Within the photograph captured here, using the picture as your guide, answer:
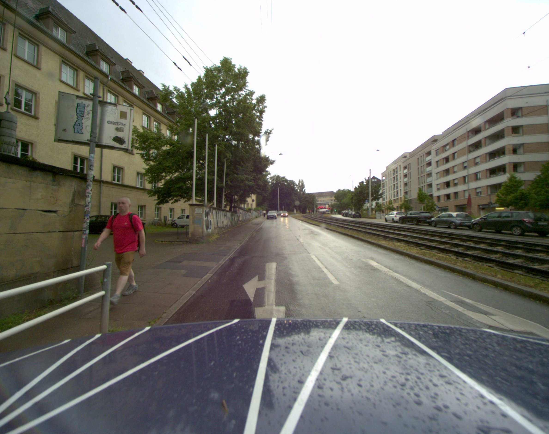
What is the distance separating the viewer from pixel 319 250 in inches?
350

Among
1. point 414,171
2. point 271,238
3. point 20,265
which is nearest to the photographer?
point 20,265

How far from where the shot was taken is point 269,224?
24.9m

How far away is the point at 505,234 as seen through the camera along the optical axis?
14.8 meters

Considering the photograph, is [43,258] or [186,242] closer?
[43,258]

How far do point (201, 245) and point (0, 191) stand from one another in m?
7.43

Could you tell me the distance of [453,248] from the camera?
8.85 meters

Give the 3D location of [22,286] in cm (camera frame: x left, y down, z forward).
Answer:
(350, 96, 293)

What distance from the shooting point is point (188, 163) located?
20.2 meters

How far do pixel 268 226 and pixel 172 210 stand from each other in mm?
17458

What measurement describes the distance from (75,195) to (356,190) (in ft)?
189

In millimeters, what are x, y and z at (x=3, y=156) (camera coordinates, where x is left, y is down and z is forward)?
(4052, -900, 3124)

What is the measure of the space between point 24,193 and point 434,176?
67859 millimetres

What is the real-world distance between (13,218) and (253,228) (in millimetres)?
15754

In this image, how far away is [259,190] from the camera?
79.0ft

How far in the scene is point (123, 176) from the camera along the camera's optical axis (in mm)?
22993

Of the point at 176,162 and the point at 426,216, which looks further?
the point at 426,216

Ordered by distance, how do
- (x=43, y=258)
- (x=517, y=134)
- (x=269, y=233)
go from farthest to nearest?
(x=517, y=134), (x=269, y=233), (x=43, y=258)

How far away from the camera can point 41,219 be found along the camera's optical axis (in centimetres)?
315

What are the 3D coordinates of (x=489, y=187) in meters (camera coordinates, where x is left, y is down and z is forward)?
(-37.85, -5.15, 37.02)

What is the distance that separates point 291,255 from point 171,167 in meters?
12.7

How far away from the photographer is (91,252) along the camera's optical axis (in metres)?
3.33

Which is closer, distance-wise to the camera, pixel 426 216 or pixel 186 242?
pixel 186 242
